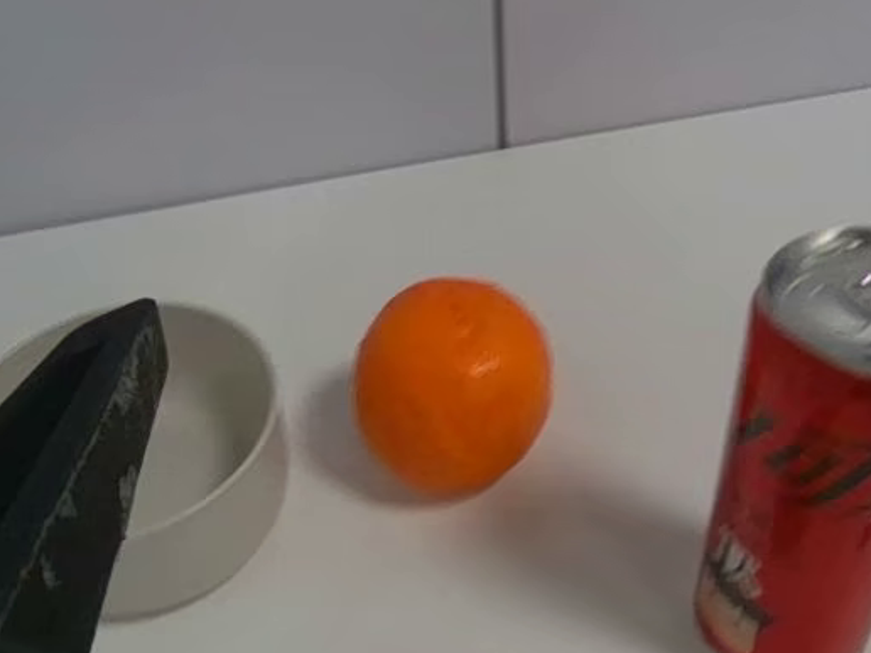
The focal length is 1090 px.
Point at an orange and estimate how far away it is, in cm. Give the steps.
Pixel: (449, 356)
Edge pixels: (451, 279), (451, 495)
Apparent size = 495 - 279 = 216 px
Physical size ≈ 7.7 cm
Distance from the camera = focal length * physical size / apparent size = 1090 * 7.7 / 216 = 38.9 cm
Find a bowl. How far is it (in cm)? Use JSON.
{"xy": [210, 399], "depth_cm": 41.9}
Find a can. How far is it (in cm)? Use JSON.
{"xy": [848, 404], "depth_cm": 24.9}
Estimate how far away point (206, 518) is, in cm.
34.8
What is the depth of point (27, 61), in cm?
49.0
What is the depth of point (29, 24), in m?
0.478
